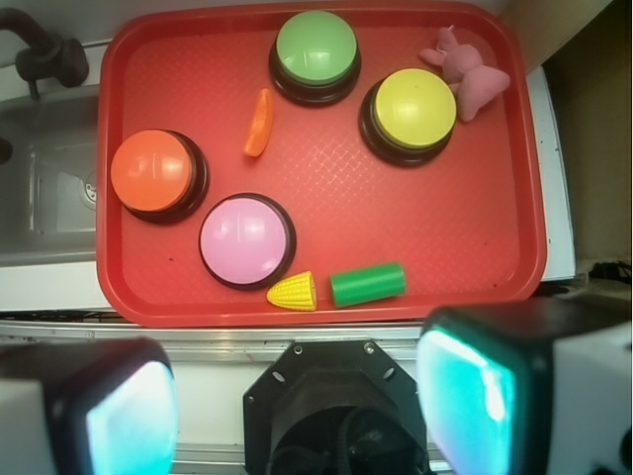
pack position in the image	no pack in this image
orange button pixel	150,170
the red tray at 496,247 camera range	0.31 metres
